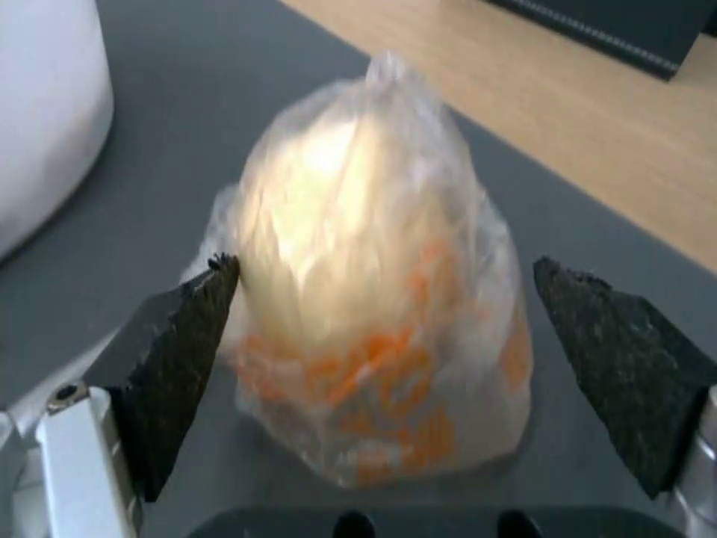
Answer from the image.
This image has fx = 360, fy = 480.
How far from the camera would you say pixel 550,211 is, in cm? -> Roughly 16.8cm.
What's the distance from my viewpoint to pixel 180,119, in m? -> Roughly 0.190m.
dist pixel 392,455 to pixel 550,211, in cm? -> Roughly 11.7cm.
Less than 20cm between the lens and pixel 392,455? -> Yes.
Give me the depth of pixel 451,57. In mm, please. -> Roughly 243mm.
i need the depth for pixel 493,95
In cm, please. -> Roughly 22.0cm.
